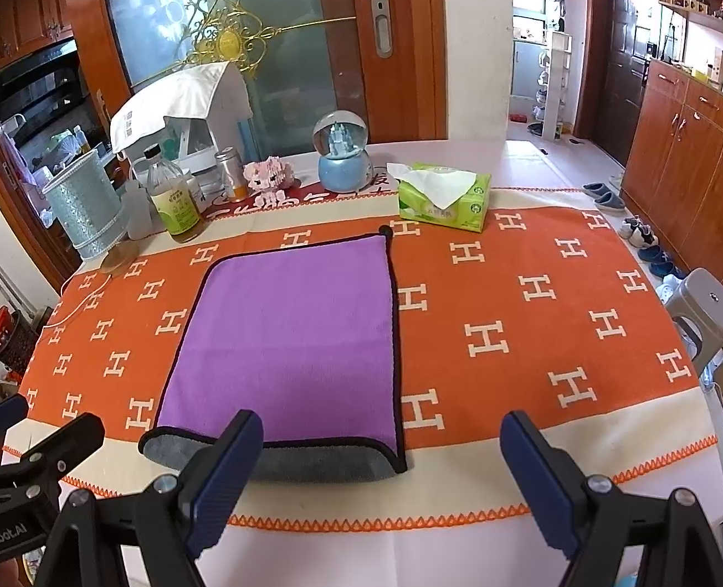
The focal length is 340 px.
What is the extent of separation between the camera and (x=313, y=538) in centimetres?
24.5

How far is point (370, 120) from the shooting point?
76.4 cm

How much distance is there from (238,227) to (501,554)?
24.61 inches

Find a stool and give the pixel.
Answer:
(704, 305)

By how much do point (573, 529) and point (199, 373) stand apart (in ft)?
1.356

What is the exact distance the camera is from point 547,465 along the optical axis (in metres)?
0.077

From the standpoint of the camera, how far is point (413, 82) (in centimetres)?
67.7

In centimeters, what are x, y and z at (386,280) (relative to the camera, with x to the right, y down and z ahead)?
(3.2, -1.7, 44.0)

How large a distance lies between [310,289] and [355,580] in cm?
34.8

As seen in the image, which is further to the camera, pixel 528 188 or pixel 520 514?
pixel 528 188

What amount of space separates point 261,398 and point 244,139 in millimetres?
666

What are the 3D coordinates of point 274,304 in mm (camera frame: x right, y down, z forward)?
(-115, 14, 440)

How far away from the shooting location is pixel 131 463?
11.94 inches

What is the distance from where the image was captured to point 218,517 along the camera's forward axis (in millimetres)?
76

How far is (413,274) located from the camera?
0.452 metres

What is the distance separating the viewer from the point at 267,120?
791 mm

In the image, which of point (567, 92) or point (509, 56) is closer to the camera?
point (509, 56)

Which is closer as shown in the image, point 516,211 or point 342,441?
point 342,441
